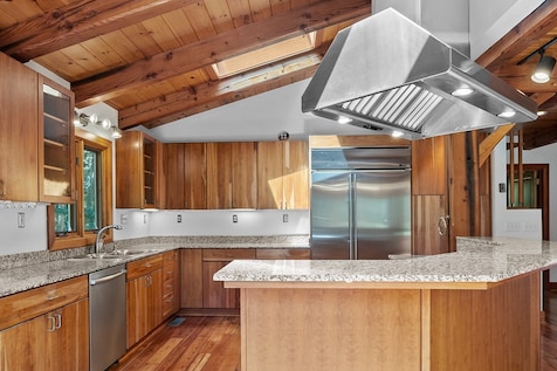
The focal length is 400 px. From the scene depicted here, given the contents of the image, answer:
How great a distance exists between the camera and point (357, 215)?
15.6 feet

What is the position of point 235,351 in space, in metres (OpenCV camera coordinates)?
(-0.39, 1.51, 3.53)

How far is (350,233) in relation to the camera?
4.76 meters

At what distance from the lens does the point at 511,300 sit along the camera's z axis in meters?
2.28

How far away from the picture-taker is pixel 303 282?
5.36ft

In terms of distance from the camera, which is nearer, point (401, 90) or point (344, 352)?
point (344, 352)

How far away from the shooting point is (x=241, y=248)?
15.7 feet

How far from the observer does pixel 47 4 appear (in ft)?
7.83

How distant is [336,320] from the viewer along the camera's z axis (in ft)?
5.78

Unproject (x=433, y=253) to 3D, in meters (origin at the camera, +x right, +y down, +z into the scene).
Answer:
(1.86, 0.82, 4.79)

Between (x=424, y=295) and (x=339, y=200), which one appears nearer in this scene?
(x=424, y=295)

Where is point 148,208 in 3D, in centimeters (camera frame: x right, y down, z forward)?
(-152, 28, 455)

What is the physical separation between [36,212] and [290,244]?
2.93 metres

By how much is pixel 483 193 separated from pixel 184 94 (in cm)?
349

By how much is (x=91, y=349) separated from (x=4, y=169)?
1385mm

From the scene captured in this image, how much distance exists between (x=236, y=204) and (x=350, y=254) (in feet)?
5.07

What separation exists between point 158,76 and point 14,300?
218 cm

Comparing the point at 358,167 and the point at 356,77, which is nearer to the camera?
the point at 356,77

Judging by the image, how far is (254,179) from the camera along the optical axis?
5074 mm

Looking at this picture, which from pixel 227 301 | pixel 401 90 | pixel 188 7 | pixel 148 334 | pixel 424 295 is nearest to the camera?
pixel 424 295

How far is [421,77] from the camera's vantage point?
63.4 inches

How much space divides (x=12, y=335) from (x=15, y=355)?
114mm

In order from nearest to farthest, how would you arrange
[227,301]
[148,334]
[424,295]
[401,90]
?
[424,295]
[401,90]
[148,334]
[227,301]
